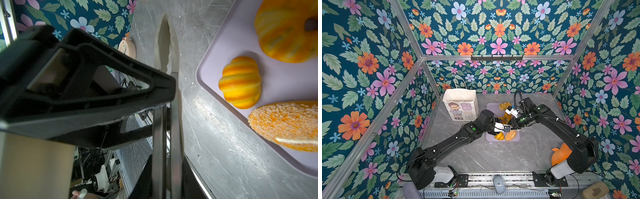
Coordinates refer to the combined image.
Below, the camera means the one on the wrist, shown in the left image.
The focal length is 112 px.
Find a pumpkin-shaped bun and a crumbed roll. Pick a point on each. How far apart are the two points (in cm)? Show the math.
Pumpkin-shaped bun: at (289, 34), depth: about 15.3 cm
Crumbed roll: at (284, 127), depth: about 15.3 cm
Offset in the image plane: about 12.0 cm
Depth offset = 15.3 - 15.3 = 0.0 cm
Total distance = sqrt(offset in the image plane^2 + depth offset^2) = sqrt(12.0^2 + 0.0^2) = 12.0 cm
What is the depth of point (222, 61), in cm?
25.3
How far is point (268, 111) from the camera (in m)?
0.172
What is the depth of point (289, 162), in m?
0.181
